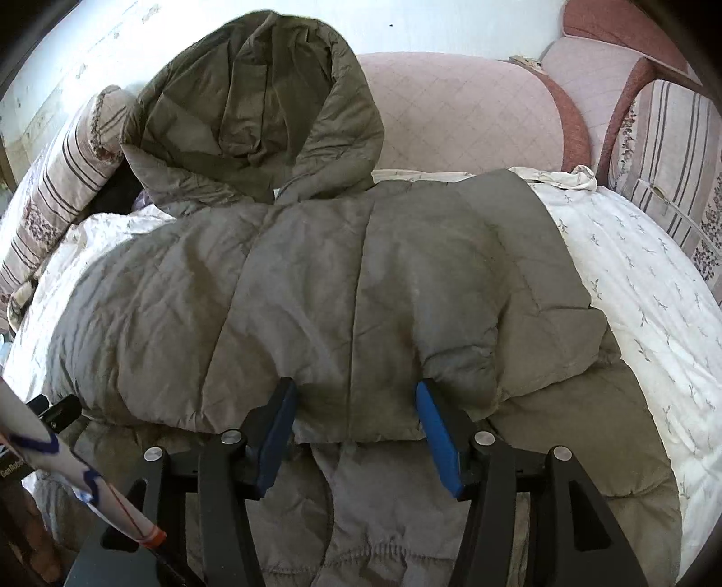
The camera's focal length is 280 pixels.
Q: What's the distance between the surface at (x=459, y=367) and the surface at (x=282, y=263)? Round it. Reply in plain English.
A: Estimated: 0.11 meters.
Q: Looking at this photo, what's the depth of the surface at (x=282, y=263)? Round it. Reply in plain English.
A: Close to 0.15 meters.
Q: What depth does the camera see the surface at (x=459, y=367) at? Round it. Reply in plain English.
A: 0.11 meters from the camera.
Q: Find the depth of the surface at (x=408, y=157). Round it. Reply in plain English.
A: The depth is 0.34 meters.
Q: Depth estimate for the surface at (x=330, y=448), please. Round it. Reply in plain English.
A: 0.12 meters or so.
